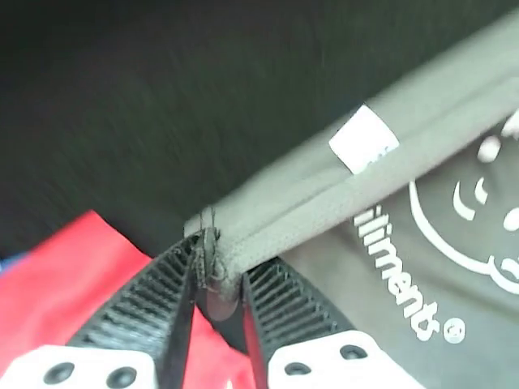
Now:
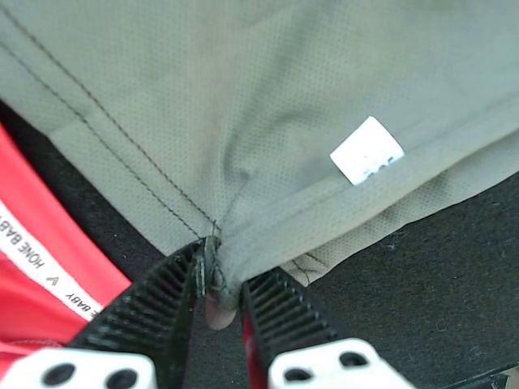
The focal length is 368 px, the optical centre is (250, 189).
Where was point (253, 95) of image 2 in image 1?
out of view
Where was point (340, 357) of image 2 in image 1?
on the gripper
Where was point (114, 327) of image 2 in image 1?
on the gripper
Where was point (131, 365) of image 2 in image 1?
on the gripper
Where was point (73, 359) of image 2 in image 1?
on the gripper
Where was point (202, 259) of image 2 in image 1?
moved
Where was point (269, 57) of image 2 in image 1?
out of view
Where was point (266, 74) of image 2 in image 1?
out of view
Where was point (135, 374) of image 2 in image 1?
on the gripper
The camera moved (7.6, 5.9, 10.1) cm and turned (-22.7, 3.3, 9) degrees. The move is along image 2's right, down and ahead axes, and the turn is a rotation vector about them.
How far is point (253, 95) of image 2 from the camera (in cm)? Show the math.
Same point in image 1: out of view, so can't triangulate
Depth by eye ≈ 13.7 cm
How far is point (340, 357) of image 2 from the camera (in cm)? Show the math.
Same point in image 1: it moves with the camera, so can't triangulate
Depth by eye ≈ 8.8 cm
